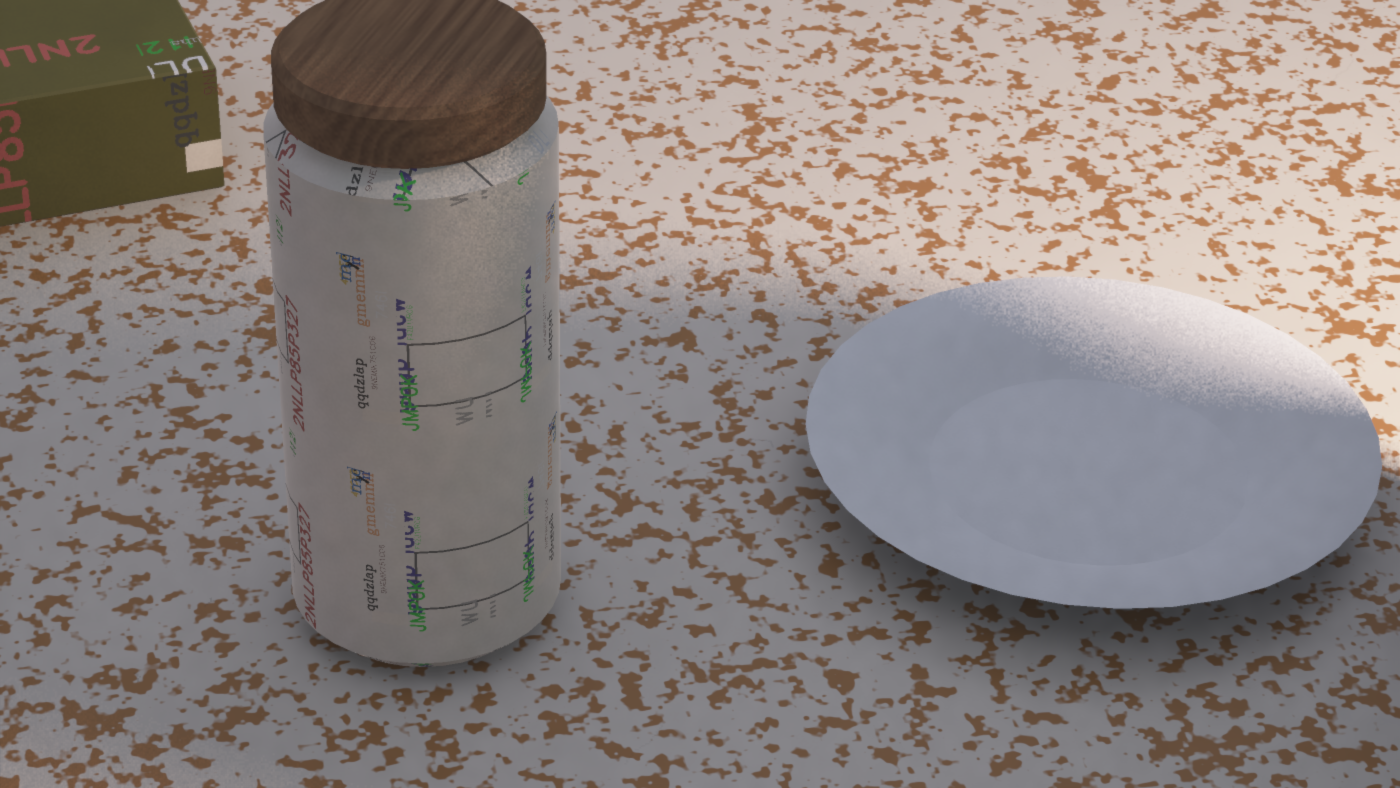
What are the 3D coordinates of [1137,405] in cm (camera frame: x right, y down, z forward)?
(11.6, 0.3, 87.3)

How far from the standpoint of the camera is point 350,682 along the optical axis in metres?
0.779

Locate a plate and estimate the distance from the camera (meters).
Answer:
(1093,442), 0.858 meters

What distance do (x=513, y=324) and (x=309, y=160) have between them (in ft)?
0.195

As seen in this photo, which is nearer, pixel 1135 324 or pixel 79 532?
pixel 79 532

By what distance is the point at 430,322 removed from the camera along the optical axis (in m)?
0.722

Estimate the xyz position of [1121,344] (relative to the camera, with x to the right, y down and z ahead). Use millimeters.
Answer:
(113, -13, 886)

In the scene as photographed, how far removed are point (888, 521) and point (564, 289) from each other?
0.152m

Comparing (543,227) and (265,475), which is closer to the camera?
(543,227)

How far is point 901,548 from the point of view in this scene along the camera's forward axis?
0.799m

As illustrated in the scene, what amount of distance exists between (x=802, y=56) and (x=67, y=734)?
375 millimetres

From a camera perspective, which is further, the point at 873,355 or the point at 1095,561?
the point at 873,355

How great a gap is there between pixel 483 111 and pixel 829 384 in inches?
7.27

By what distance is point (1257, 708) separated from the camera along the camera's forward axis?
0.777m

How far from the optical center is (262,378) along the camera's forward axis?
88.2cm

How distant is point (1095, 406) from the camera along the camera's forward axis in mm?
872

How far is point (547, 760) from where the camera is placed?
75.7 centimetres

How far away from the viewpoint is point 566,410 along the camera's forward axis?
87.3 centimetres
